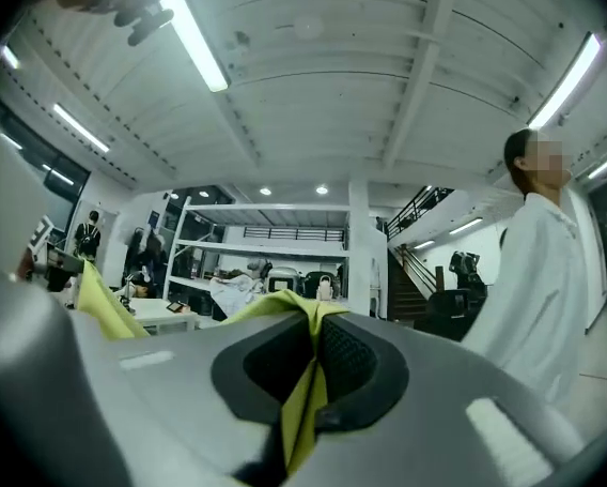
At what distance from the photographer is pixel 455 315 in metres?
0.691

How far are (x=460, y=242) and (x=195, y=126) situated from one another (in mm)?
6325

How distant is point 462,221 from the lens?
3.212 metres

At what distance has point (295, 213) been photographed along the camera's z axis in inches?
63.36

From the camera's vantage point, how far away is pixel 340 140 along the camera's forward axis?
1.731 meters

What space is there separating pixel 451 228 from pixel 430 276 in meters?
1.580

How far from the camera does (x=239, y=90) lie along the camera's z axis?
1.153m

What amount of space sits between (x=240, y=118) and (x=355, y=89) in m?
1.288

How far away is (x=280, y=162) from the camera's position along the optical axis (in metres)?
2.209

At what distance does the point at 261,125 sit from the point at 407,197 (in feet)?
18.115

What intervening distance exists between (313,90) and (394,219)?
6355 mm

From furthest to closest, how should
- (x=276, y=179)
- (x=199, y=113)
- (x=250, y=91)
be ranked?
1. (x=276, y=179)
2. (x=199, y=113)
3. (x=250, y=91)

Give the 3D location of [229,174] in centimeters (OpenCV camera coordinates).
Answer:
(-119.4, -106.1, 231.9)

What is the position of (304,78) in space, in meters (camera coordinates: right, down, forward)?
(-0.023, -1.464, 1.029)

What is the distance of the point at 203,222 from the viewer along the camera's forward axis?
6.017 m

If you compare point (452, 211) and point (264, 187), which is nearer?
point (452, 211)

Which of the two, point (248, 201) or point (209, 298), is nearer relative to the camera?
point (209, 298)

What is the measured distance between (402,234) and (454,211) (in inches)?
100.21

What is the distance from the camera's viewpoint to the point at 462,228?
9.843ft

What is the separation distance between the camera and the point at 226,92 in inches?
45.77

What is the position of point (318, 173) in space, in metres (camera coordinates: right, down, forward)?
(0.205, -0.947, 2.068)

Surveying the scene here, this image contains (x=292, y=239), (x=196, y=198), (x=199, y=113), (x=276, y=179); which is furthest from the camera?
(x=292, y=239)

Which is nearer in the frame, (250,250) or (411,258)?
(250,250)
